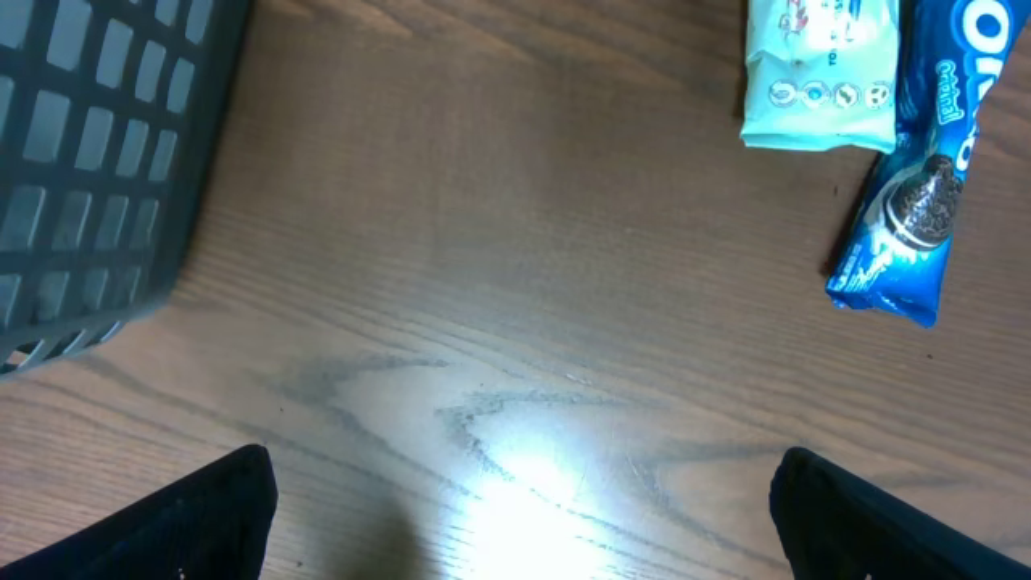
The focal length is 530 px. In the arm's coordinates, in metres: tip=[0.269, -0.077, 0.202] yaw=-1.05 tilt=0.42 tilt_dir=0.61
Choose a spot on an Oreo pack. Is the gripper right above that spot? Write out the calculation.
Oreo pack: at (910, 210)
Where the gripper would land: (530, 335)
Offset right in the image ≈ 0.189 m
Offset up in the image ≈ 0.069 m
Image right, in the arm's axes = (cos(yaw), sin(yaw)) = (cos(-1.05), sin(-1.05)) = (0.498, -0.867)
Image up, in the arm's axes = (-sin(yaw), cos(yaw)) = (0.867, 0.498)
Move = offset right * image right + offset up * image up = 0.189 * (0.498, -0.867) + 0.069 * (0.867, 0.498) = (0.154, -0.130) m
Goal = tip + move = (0.269, -0.077) + (0.154, -0.130) = (0.423, -0.207) m
Distance to move = sqrt(0.154^2 + (-0.130)^2) = 0.202 m
Lined up (within 0.02 m)? 0.202 >= 0.02, so no
